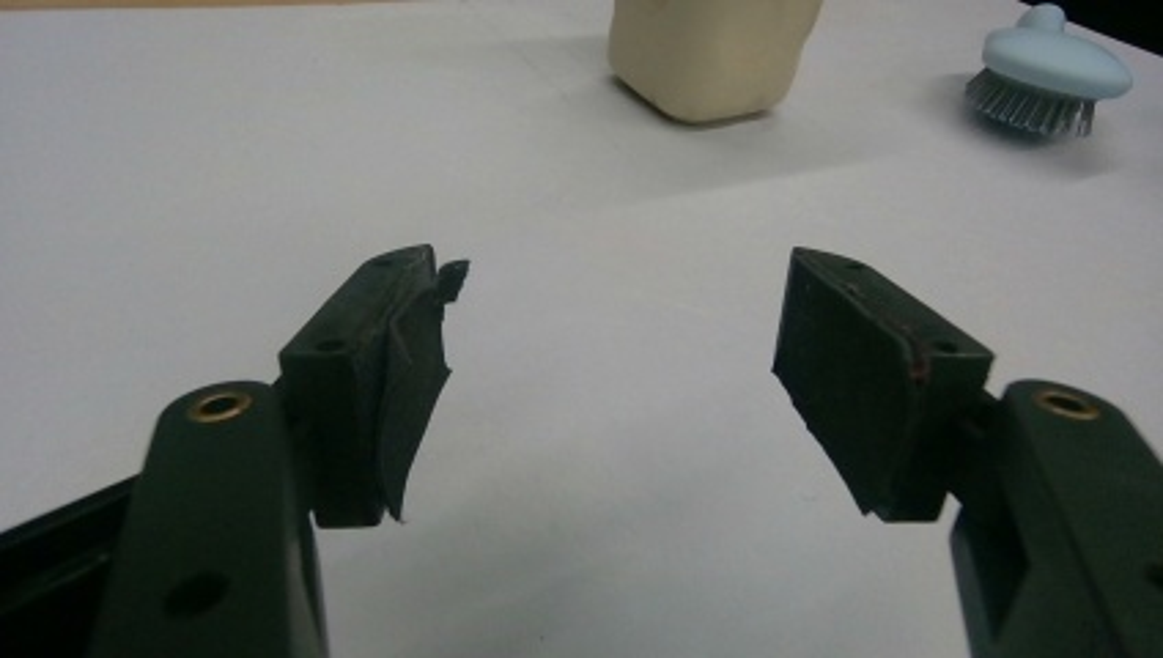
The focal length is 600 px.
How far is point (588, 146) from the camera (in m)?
0.276
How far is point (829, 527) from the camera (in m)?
0.151
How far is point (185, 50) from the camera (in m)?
0.298
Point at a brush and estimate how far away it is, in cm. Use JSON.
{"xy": [1040, 86], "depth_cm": 31.6}
